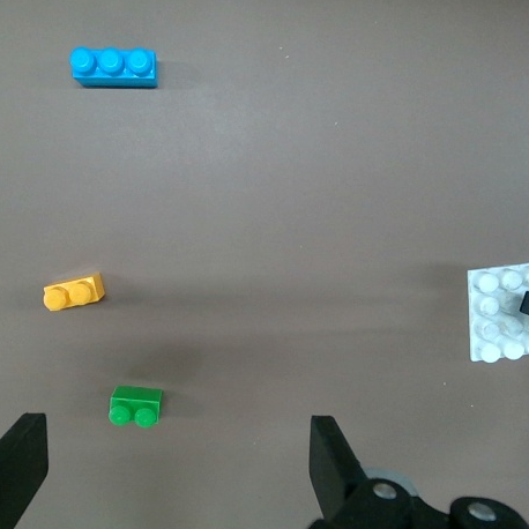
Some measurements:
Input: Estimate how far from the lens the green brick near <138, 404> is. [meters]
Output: ~0.564 m
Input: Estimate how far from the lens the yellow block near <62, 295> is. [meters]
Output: ~0.533 m
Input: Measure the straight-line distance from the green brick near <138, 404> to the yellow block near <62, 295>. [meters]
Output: ~0.168 m
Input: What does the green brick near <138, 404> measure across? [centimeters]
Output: ~6.4 cm
